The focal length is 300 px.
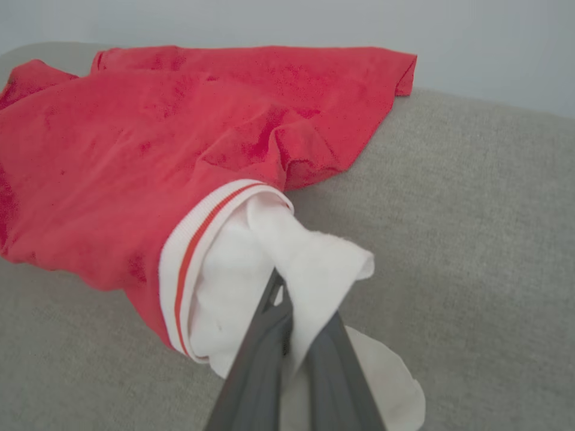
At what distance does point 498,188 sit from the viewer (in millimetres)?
201

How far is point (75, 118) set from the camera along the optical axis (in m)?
0.251

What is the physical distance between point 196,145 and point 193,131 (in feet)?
0.052

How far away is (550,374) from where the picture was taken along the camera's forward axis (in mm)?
151

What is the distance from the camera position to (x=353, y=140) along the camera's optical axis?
0.752ft

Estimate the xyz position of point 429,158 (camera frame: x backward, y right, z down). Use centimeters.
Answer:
(-22.1, 10.6, -4.3)

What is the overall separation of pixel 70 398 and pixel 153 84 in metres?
0.243

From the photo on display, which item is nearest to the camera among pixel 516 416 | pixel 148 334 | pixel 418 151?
pixel 516 416

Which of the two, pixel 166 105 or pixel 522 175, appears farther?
pixel 166 105

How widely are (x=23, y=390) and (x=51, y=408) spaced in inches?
1.23

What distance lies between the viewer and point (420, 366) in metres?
0.162

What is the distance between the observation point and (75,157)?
240 mm

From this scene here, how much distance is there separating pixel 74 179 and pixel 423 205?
0.261m

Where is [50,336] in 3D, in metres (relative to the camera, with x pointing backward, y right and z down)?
(-0.214, -0.173, 0.088)

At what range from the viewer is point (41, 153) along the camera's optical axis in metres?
0.242

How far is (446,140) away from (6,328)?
372 mm

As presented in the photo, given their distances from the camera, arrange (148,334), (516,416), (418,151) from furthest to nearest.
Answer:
(418,151) > (148,334) > (516,416)

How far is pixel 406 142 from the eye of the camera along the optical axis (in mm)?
231

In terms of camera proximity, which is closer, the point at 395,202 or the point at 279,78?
the point at 395,202

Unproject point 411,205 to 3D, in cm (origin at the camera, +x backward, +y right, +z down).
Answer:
(-20.4, 8.6, -0.7)

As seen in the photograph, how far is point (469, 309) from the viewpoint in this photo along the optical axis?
0.557ft

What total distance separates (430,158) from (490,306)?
10.8 centimetres

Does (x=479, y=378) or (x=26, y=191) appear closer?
(x=479, y=378)
